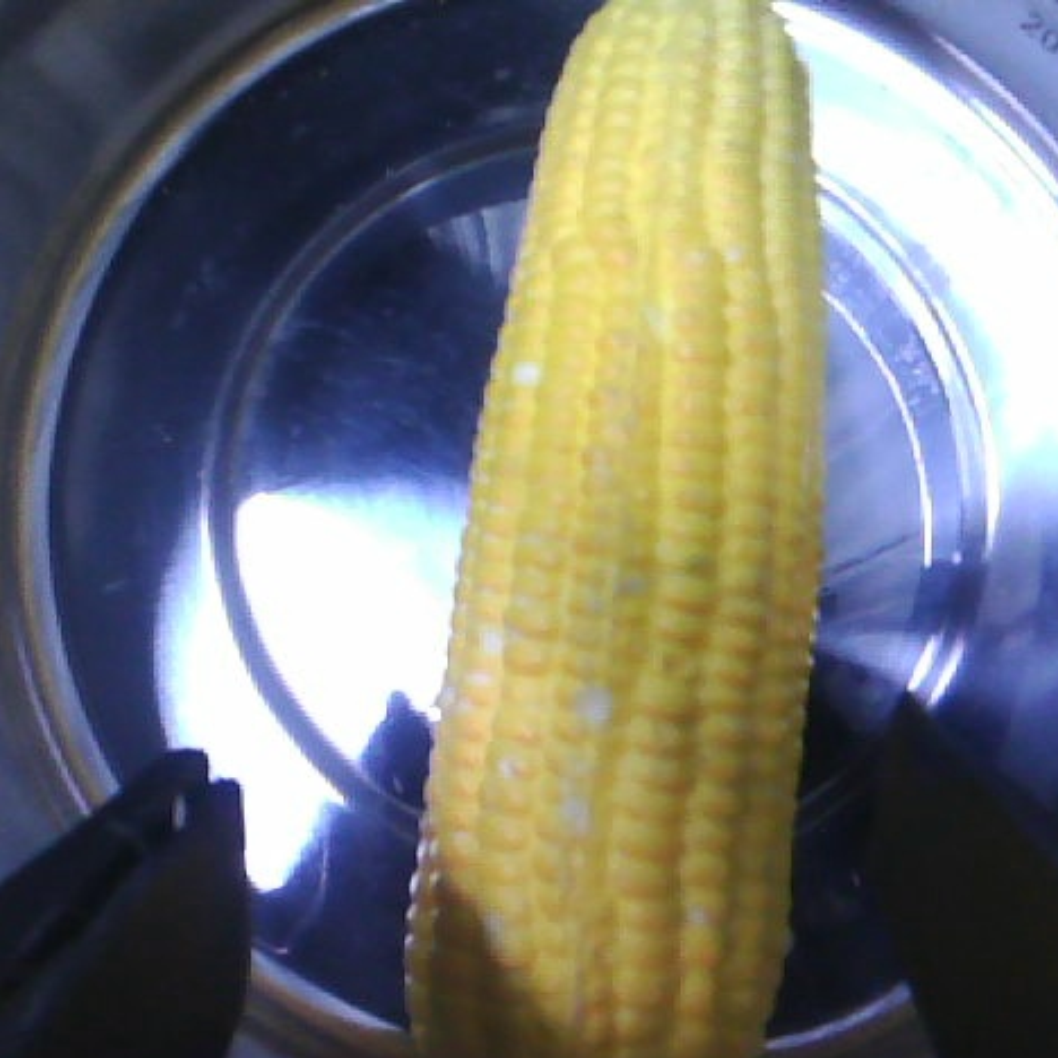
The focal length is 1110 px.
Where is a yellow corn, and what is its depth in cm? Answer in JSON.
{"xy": [597, 943], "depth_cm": 10.4}
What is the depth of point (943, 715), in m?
0.180
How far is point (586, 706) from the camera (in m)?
0.107
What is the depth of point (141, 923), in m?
0.091
